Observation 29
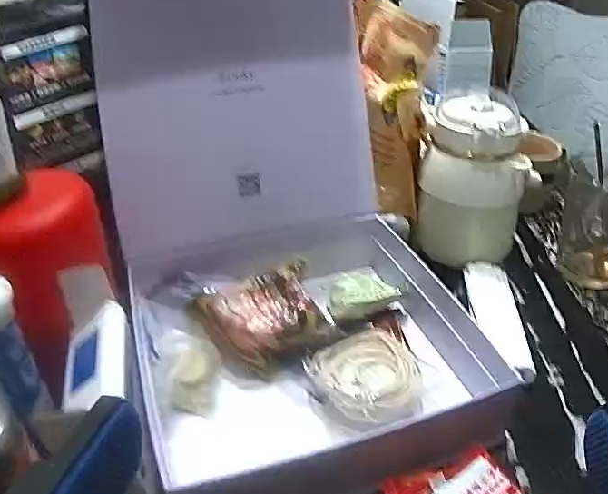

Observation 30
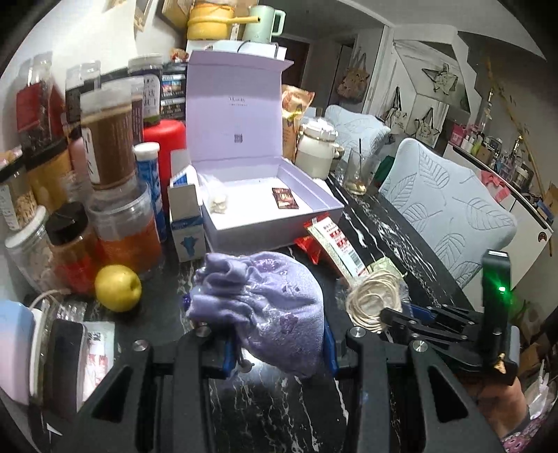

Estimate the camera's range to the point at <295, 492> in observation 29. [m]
0.292 m

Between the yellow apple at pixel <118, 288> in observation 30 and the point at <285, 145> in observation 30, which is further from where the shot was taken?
The point at <285, 145> in observation 30

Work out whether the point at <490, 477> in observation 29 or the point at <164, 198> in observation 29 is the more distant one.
The point at <164, 198> in observation 29

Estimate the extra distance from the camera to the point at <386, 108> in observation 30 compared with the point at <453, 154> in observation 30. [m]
0.448 m

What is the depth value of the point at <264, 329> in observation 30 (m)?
0.076 m

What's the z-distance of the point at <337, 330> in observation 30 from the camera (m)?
0.081 m

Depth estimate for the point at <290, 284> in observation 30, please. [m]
0.089 m

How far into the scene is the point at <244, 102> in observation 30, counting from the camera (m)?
0.394 m

